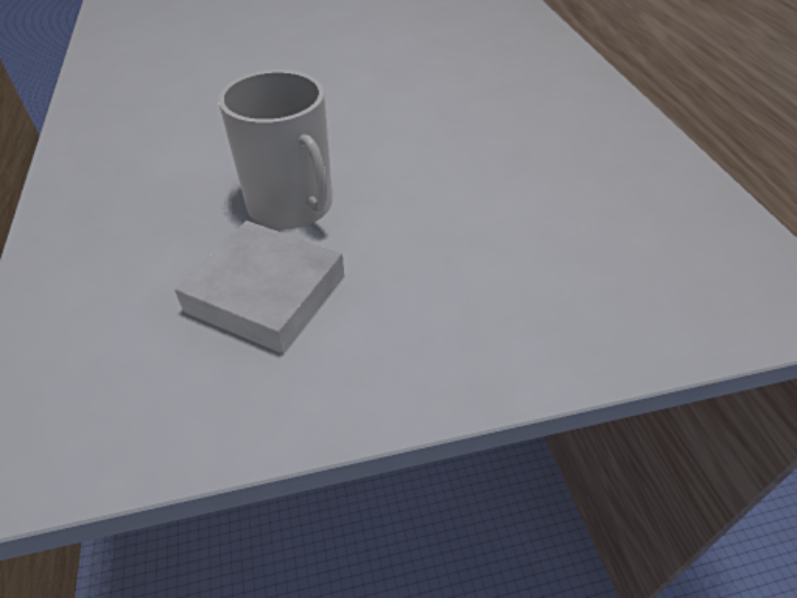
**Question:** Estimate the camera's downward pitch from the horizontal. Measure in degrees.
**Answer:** 47°

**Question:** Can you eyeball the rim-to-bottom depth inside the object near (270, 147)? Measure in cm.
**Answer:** 12.3 centimeters

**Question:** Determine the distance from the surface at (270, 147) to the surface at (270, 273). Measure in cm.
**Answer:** 11.8 centimeters

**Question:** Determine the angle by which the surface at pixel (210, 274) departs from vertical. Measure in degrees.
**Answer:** 90°

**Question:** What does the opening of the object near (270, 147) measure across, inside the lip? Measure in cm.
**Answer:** 8.9 centimeters

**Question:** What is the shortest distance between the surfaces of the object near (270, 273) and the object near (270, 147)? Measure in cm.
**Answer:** 2.8 centimeters

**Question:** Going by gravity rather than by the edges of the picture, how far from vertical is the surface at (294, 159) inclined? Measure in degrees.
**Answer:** 1°

